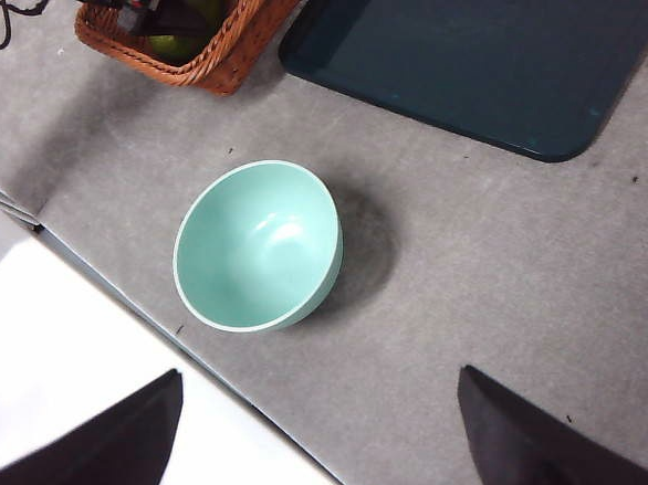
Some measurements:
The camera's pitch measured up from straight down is 30°.
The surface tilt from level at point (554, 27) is 1°.
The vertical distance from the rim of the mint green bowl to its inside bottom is 2.1 in.
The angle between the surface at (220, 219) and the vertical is 16°.
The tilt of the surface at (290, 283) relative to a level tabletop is 8°.
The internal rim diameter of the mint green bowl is 4.4 in.
